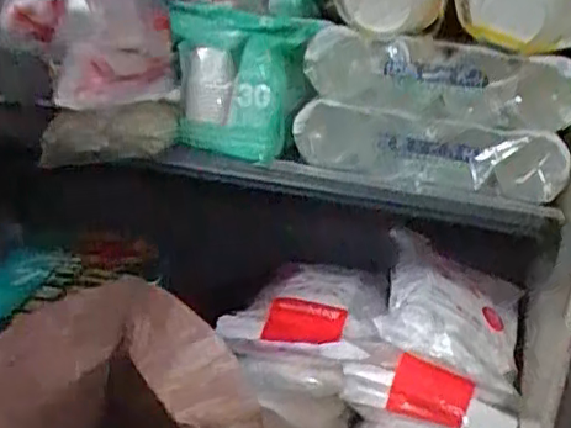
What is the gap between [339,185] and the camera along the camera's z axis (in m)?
0.806

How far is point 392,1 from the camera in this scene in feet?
2.607

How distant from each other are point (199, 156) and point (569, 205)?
0.386m

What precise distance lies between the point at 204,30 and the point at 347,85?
16.4 cm

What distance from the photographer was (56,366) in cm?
73.7

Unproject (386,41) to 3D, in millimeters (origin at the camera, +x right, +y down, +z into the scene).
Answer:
(101, -173, 758)

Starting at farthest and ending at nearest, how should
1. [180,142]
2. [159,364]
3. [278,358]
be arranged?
1. [278,358]
2. [180,142]
3. [159,364]

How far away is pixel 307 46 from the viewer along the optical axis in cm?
80.5

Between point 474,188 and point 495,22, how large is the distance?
0.537 feet

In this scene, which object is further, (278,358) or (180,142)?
(278,358)

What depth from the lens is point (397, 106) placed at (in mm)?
775

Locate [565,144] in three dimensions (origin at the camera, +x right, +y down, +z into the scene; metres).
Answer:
(0.280, -0.069, 0.754)

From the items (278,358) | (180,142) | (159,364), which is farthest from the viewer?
(278,358)

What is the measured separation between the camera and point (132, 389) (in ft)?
2.490

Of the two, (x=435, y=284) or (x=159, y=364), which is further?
(x=435, y=284)

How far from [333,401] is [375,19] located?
0.443m

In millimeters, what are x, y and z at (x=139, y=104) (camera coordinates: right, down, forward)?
(-155, -117, 810)

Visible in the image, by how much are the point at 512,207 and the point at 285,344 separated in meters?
0.286

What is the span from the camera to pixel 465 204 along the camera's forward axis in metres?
0.769

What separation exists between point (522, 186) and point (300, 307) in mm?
295

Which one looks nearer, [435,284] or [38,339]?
[38,339]

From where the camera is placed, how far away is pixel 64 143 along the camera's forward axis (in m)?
0.778

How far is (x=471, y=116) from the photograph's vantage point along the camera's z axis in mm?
760
